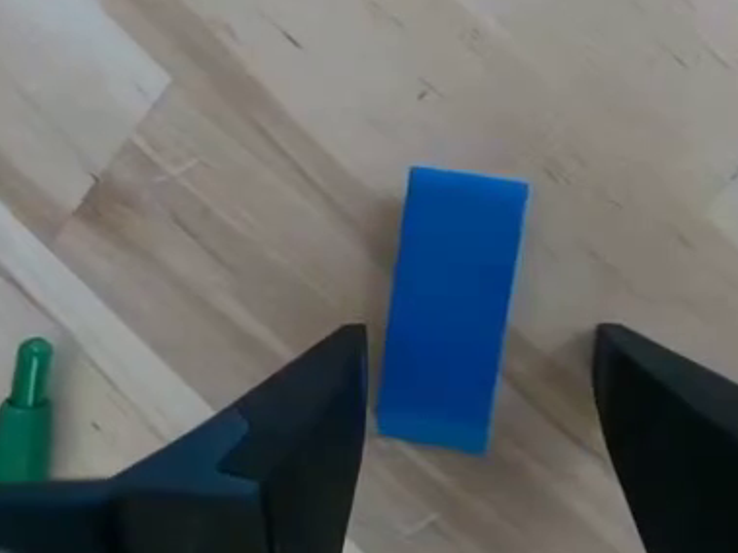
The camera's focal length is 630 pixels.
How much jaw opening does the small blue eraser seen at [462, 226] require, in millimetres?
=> 19
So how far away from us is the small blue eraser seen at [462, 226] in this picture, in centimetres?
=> 10.1
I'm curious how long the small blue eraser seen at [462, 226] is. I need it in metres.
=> 0.046
